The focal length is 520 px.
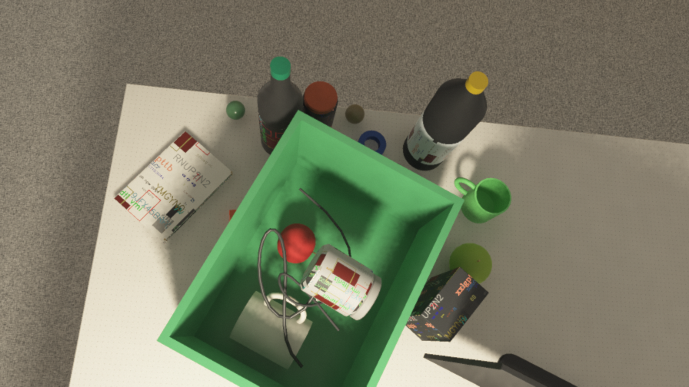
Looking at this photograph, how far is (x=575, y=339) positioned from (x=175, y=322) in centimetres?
74.9

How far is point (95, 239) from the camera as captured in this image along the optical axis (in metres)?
1.863

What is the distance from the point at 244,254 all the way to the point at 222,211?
0.093 metres

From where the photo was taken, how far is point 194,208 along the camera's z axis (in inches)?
38.54

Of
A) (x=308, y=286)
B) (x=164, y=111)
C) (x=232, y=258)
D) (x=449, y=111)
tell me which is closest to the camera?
(x=308, y=286)

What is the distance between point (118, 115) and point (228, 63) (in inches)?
18.30

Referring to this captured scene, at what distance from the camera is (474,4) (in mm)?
2316

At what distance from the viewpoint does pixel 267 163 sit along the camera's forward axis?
2.637 ft

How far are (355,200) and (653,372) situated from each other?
669 millimetres

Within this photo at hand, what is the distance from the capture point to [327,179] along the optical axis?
1.032 meters

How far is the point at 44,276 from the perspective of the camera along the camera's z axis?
1810mm

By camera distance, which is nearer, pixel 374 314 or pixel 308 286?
pixel 308 286

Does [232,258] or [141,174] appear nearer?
[232,258]

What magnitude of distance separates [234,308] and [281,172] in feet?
0.866

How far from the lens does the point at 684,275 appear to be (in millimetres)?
1078

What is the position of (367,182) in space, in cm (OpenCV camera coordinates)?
(4.2, -2.0, 93.5)

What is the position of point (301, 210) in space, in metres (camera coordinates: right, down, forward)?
(-0.083, 0.034, 1.013)

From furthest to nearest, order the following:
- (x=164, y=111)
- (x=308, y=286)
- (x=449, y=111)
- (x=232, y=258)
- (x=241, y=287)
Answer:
(x=164, y=111) > (x=241, y=287) > (x=232, y=258) > (x=449, y=111) > (x=308, y=286)

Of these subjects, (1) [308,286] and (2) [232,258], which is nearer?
(1) [308,286]

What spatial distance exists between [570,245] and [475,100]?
17.42 inches

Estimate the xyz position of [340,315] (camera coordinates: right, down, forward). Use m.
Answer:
(-0.008, 0.226, 0.970)

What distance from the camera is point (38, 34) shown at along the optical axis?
2036mm

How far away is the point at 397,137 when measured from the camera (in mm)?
1080
